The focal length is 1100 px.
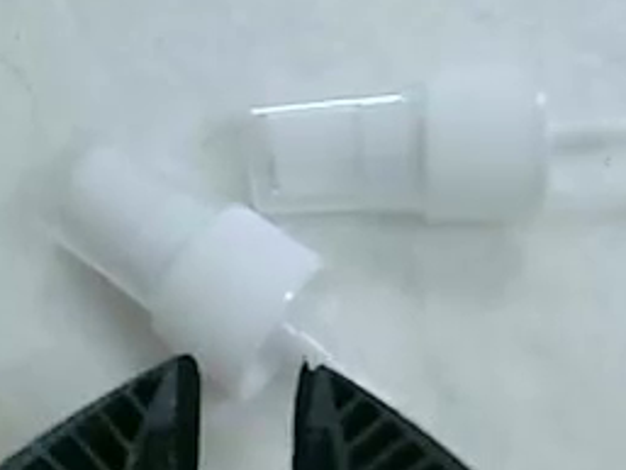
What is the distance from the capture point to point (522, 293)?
16.7 centimetres

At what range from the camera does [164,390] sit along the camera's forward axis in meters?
0.13

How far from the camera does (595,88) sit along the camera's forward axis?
0.18m

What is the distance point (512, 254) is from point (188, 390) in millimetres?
59

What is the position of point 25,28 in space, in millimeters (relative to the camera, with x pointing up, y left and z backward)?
(36, 50, -189)

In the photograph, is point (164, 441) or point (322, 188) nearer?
point (164, 441)

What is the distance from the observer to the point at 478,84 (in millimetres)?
154

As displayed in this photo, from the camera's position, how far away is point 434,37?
0.596 feet

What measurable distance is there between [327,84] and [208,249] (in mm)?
43

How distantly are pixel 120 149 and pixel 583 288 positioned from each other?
0.07 meters

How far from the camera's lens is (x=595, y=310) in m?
0.17

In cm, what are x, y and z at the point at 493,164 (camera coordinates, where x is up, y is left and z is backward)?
(1.0, -2.5, -15.2)

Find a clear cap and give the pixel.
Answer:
(405, 149)

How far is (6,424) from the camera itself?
16.7cm

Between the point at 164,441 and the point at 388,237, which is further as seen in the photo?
the point at 388,237

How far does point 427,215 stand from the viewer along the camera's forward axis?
0.531 feet
